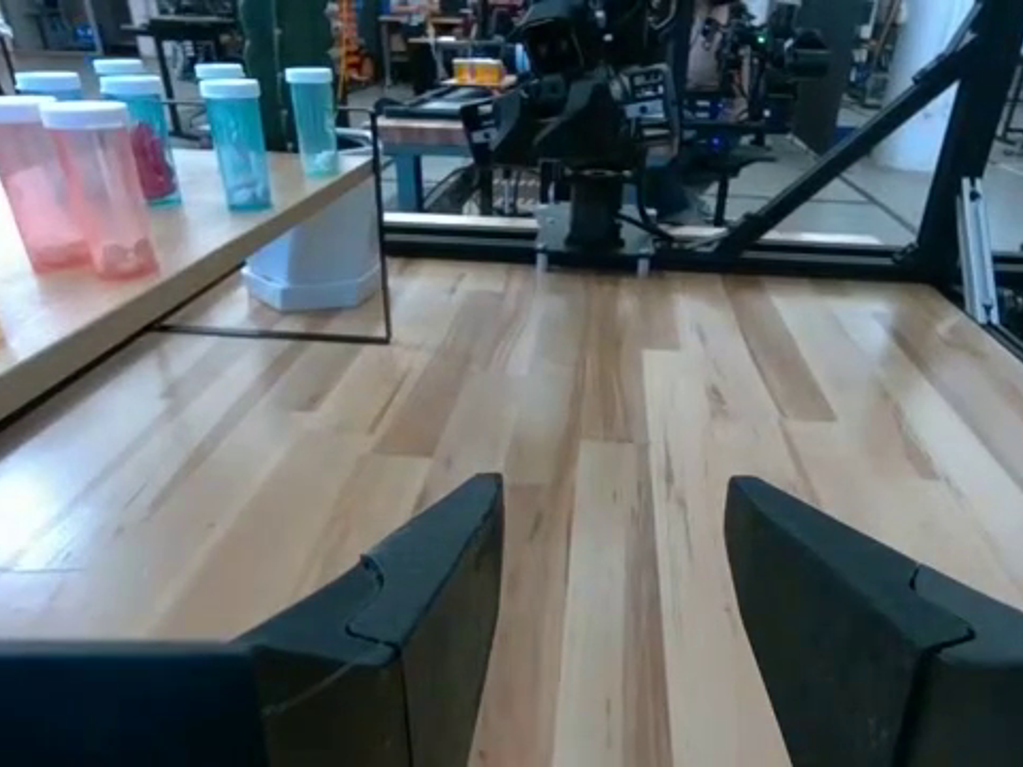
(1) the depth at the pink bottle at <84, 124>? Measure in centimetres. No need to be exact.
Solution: approx. 24 centimetres
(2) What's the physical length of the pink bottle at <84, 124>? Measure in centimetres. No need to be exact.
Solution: approx. 6 centimetres
